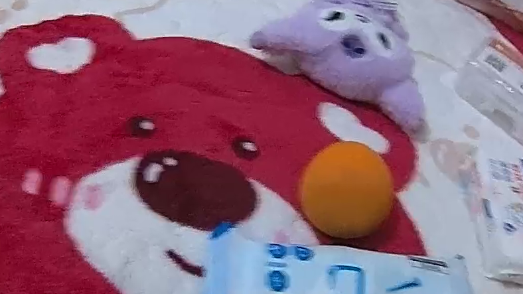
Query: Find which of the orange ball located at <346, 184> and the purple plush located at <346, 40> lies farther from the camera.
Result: I think the purple plush.
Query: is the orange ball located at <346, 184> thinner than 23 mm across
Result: No.
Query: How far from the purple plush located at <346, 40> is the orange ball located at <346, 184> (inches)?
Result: Estimated: 4.3 in.
